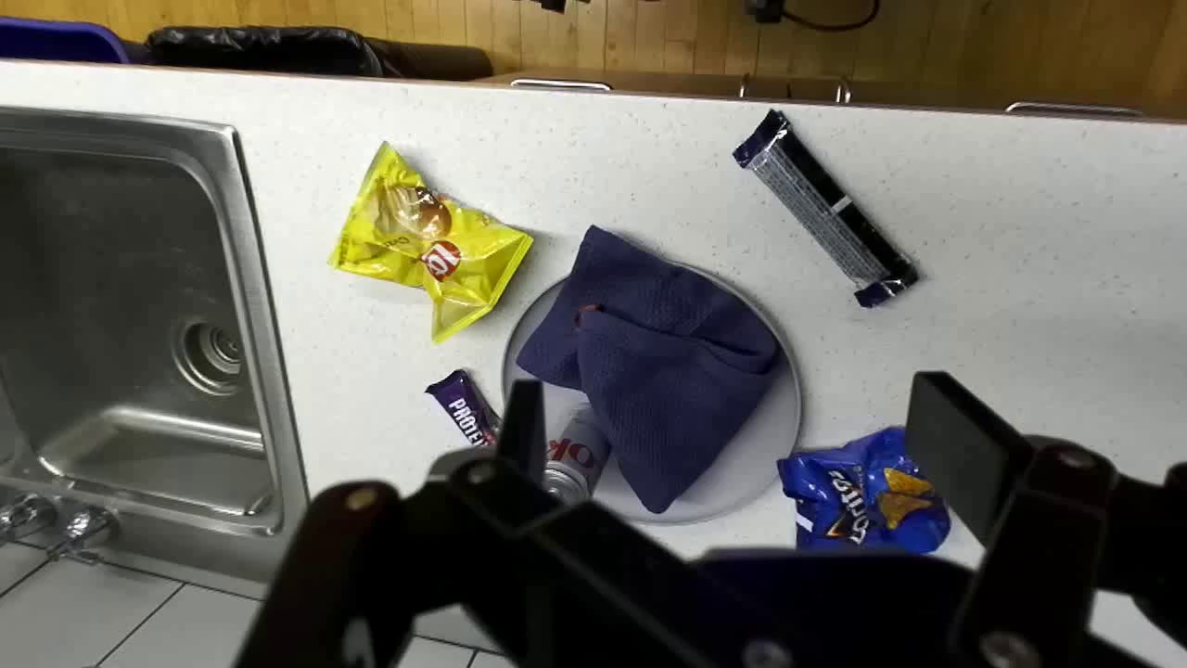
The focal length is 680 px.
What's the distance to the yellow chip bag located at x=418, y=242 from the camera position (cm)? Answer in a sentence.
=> The camera is separated from the yellow chip bag located at x=418, y=242 by 55.7 cm.
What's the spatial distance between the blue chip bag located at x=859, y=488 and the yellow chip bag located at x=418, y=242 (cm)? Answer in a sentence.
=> The vector from the blue chip bag located at x=859, y=488 to the yellow chip bag located at x=418, y=242 has a length of 41.3 cm.
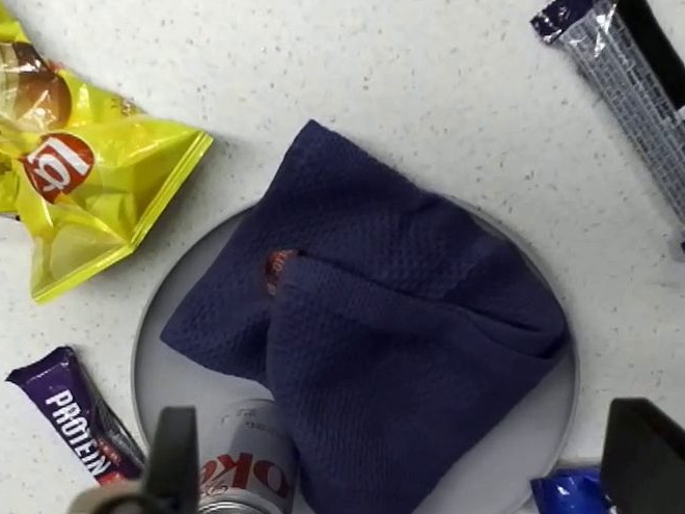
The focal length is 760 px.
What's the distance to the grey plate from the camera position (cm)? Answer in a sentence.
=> The camera is separated from the grey plate by 48.2 cm.
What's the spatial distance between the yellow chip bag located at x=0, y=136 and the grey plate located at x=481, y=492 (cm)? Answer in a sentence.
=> The vector from the yellow chip bag located at x=0, y=136 to the grey plate located at x=481, y=492 has a length of 35.0 cm.
